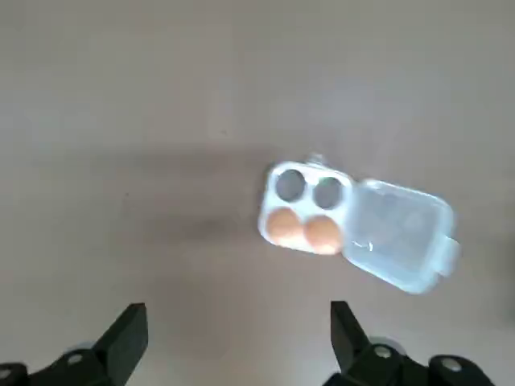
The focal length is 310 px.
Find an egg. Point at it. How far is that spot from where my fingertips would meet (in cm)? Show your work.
Where the fingertips would meet: pixel (241, 303), depth ~ 15.6 cm
Egg: pixel (323, 233), depth ~ 36.0 cm
Ahead = object depth - fingertip depth = 36.0 - 15.6 = 20.4 cm
Right of the fingertips ~ 8.3 cm
Down from the fingertips ~ -0.9 cm
Total distance = sqrt(ahead**2 + right**2 + down**2) = sqrt(20.4**2 + 8.3**2 + (-0.9)**2) = 22.0 cm
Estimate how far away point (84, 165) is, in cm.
40.2
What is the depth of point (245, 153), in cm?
39.3
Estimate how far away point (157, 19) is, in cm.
36.9
